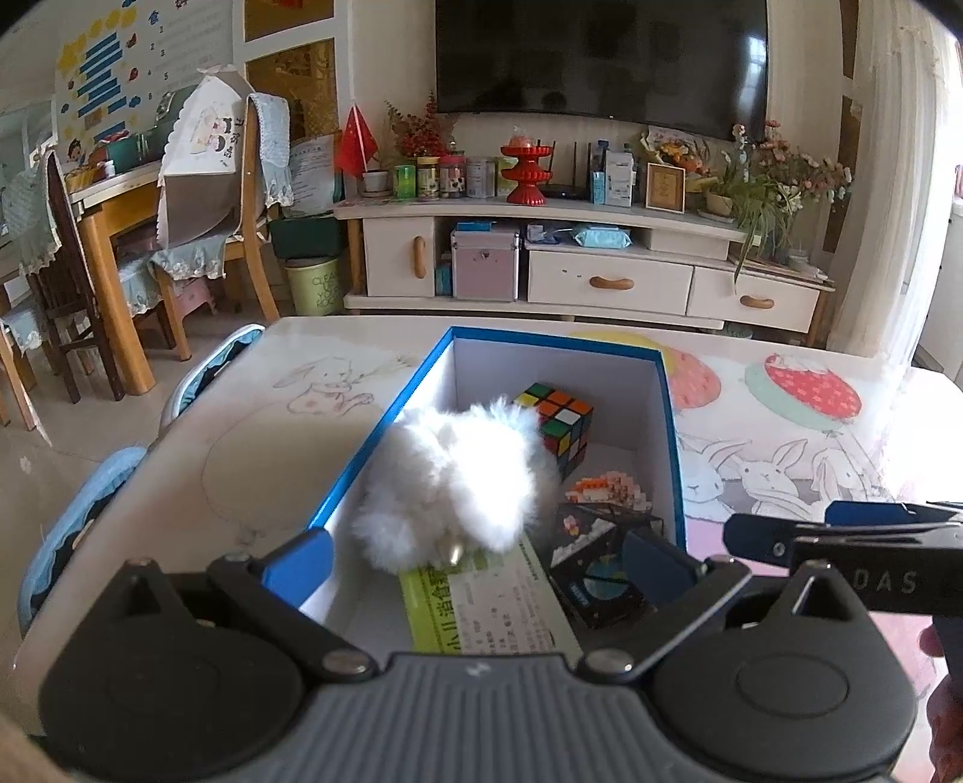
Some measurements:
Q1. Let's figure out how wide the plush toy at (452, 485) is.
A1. The estimated width of the plush toy at (452, 485) is 6.7 cm.

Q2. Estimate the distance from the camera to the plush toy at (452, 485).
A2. Relative to the camera, the plush toy at (452, 485) sits at a depth of 19.5 cm.

